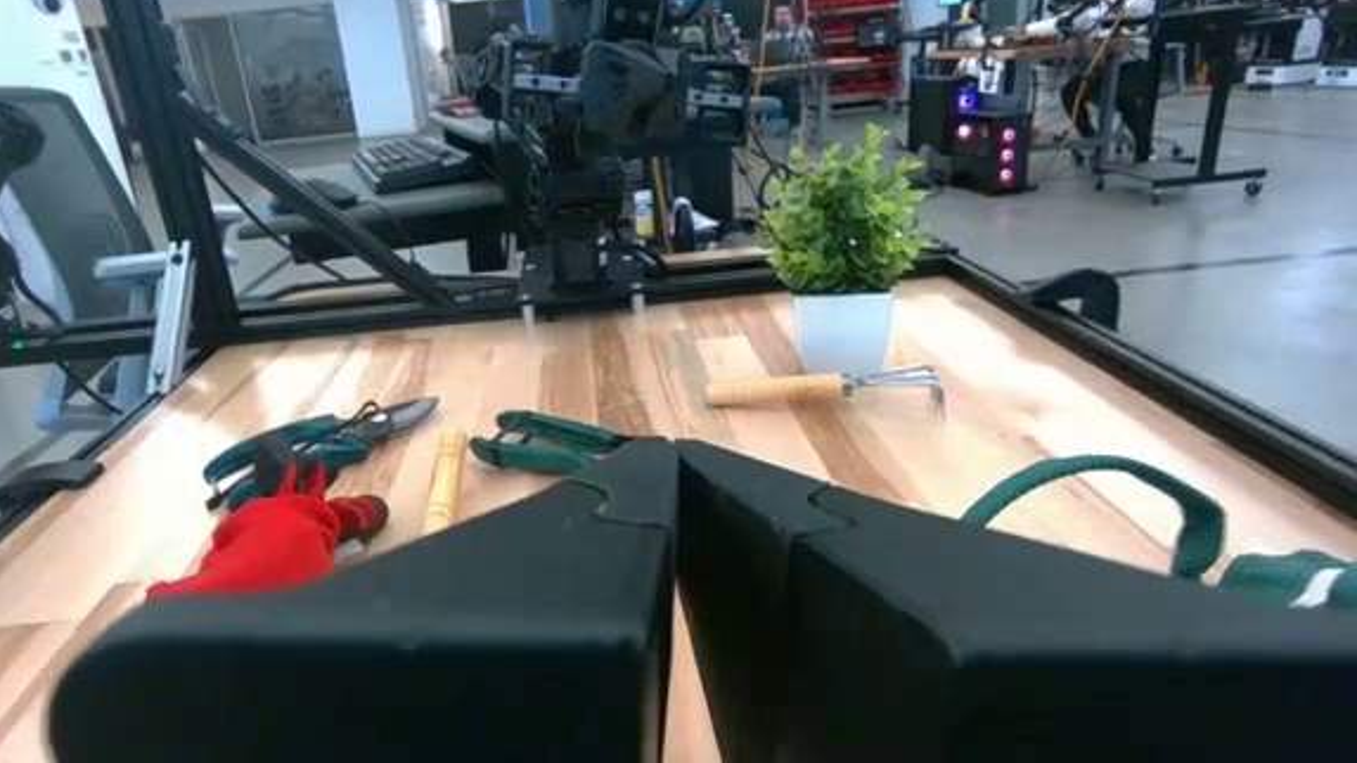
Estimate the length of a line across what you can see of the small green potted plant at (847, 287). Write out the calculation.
True size ~ 16.2 cm
Endpoints: (839, 145), (853, 374)
Size in the image = sqrt((853 - 839)**2 + (374 - 145)**2) = 229 px
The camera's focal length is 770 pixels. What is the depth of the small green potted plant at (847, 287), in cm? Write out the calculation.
Distance from the camera = focal length * true size / size in the image = 770 * 16.2 / 229 = 54.5 cm
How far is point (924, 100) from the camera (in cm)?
483.6
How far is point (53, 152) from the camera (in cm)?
165.9
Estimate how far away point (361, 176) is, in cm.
123.8
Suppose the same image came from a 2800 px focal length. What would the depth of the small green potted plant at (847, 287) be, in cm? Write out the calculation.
Distance from the camera = focal length * true size / size in the image = 2800 * 16.2 / 229 = 198.1 cm
